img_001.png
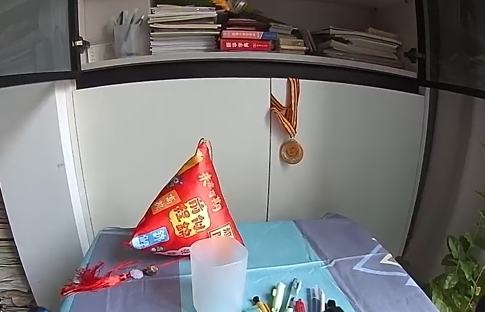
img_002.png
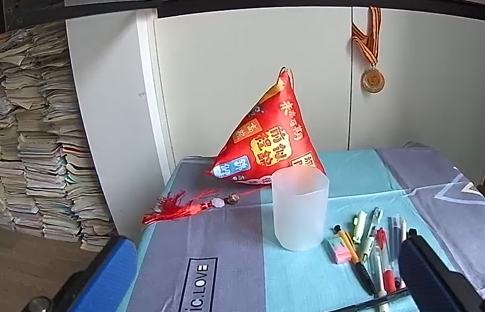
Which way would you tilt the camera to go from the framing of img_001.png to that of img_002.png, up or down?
down
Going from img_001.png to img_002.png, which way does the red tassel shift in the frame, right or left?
right
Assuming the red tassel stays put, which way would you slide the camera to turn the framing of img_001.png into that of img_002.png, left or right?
left
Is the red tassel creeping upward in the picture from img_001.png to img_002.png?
yes
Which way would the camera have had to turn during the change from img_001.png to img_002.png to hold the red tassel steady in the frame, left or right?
right
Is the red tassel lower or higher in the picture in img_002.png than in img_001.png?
higher
